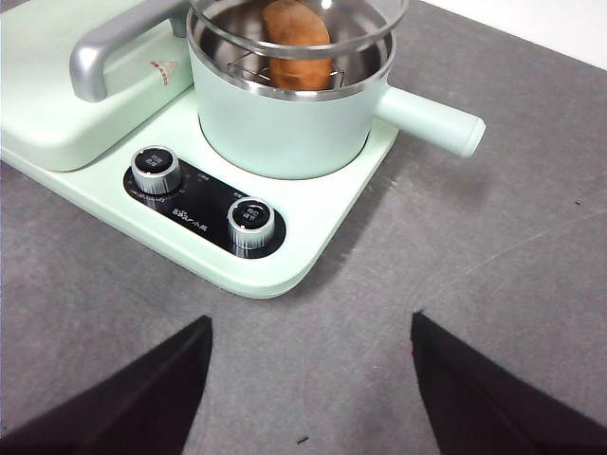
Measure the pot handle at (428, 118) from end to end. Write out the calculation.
Actual size: about 7.9 cm
Edges: (382, 97), (479, 141)
Apparent size = sqrt((479 - 382)^2 + (141 - 97)^2) = 107 px
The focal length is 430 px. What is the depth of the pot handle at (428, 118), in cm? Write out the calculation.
Distance from the camera = focal length * actual size / apparent size = 430 * 7.9 / 107 = 31.7 cm
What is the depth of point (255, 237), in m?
0.297
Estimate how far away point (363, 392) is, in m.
0.311
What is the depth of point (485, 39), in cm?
61.2
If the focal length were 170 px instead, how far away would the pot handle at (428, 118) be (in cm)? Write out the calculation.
Distance from the camera = focal length * actual size / apparent size = 170 * 7.9 / 107 = 12.6 cm
